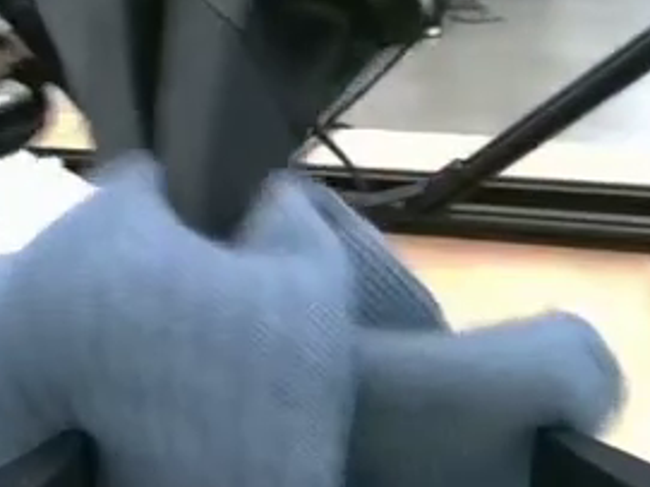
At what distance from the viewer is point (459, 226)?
67.2cm

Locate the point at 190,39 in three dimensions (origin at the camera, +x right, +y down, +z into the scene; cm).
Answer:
(-2.0, -2.9, 11.5)

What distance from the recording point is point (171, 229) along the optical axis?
0.102 metres

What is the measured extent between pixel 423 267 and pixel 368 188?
103mm

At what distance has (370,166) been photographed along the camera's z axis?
74.7cm

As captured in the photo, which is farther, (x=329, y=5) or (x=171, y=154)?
(x=329, y=5)

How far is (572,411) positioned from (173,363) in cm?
5.4

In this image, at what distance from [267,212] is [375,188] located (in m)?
0.595

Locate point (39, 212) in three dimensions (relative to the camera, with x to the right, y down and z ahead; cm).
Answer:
(-21.7, -2.4, 57.6)

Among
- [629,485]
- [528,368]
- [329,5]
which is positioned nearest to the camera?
[629,485]

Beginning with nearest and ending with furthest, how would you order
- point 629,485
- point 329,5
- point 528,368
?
point 629,485 → point 528,368 → point 329,5

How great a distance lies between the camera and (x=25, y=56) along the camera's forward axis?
0.189 metres

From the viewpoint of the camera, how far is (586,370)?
0.358ft

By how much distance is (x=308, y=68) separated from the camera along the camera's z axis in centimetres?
14.5

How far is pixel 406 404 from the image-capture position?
0.104 metres

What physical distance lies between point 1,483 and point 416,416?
0.054 meters

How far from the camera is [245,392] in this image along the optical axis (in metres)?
0.094

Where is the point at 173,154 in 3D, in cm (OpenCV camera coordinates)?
(-2.1, -1.2, 10.9)

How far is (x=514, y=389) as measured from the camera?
106mm

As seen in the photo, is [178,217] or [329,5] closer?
[178,217]

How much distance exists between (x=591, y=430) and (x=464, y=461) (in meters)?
0.018
